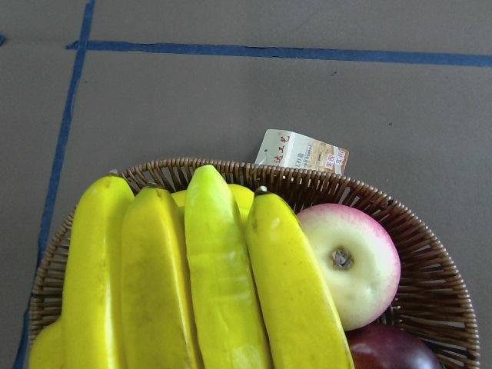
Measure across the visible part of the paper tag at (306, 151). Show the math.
Physical span: about 7.2 cm
Endpoints: (262, 146), (347, 156)
Apparent span = sqrt((347 - 262)^2 + (156 - 146)^2) = 86 px
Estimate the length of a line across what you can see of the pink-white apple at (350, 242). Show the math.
Physical span: about 7.2 cm
Endpoints: (335, 203), (380, 314)
Apparent span = sqrt((380 - 335)^2 + (314 - 203)^2) = 120 px
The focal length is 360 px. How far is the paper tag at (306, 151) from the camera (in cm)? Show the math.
Distance = focal length * physical span / apparent span = 360 * 7.2 / 86 = 30.1 cm
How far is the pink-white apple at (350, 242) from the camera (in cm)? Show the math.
Distance = focal length * physical span / apparent span = 360 * 7.2 / 120 = 21.6 cm
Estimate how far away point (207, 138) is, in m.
0.318
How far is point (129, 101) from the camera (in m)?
0.333
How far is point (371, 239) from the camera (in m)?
0.212
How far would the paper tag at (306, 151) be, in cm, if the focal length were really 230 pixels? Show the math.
Distance = focal length * physical span / apparent span = 230 * 7.2 / 86 = 19.3 cm
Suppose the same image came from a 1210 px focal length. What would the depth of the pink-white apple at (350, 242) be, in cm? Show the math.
Distance = focal length * physical span / apparent span = 1210 * 7.2 / 120 = 72.6 cm
